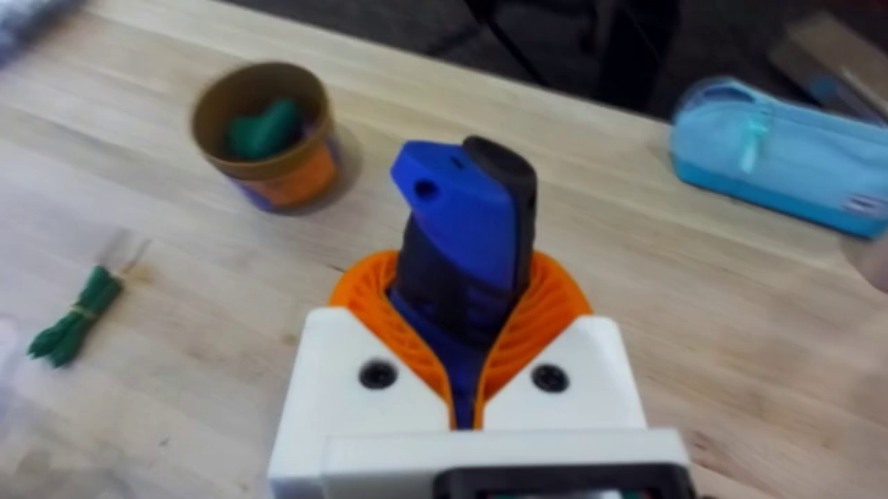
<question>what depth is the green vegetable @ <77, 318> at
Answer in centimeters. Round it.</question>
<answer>I'd estimate 49 cm.</answer>
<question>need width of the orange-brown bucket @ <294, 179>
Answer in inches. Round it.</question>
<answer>5 in wide.</answer>
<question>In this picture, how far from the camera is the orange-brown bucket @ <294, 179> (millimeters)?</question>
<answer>I'd say 506 mm.</answer>
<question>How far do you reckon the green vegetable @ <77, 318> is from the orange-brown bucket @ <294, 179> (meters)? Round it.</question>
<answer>roughly 0.25 m</answer>
